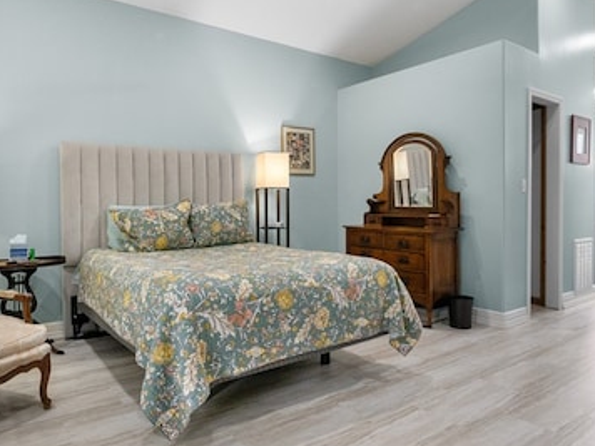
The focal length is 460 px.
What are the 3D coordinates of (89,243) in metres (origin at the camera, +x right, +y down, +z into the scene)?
(-1.78, 0.17, 3.83)

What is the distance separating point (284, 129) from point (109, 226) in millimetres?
2392

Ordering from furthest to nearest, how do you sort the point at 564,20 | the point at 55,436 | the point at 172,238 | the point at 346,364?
the point at 564,20, the point at 172,238, the point at 346,364, the point at 55,436

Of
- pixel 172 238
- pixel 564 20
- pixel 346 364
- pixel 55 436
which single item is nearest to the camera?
pixel 55 436

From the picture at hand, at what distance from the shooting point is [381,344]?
12.0 feet

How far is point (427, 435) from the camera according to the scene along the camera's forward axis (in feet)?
7.25

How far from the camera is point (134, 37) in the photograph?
13.7 ft

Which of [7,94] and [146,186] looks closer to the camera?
[7,94]

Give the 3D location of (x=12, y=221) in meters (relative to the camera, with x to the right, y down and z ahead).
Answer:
(-2.29, -0.02, 3.59)

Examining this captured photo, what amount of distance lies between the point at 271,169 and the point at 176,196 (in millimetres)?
1004

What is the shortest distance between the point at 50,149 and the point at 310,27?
118 inches

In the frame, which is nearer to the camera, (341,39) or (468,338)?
(468,338)

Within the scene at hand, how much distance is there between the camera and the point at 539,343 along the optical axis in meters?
3.65

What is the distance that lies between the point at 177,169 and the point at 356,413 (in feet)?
9.47

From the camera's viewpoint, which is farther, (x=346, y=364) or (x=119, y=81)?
(x=119, y=81)

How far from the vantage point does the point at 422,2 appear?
4.95m

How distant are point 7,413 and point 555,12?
18.7ft

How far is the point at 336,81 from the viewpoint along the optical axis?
5808 millimetres

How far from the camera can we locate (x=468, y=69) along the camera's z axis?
4.26 metres

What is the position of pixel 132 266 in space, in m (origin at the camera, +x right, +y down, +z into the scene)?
(-1.04, 0.27, 2.84)

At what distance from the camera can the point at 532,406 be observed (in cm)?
251

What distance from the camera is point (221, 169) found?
468 cm

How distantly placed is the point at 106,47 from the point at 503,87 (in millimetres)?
3542
